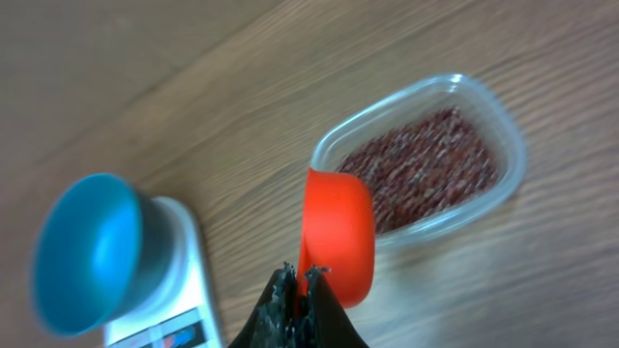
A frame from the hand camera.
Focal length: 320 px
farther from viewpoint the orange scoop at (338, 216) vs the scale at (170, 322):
the scale
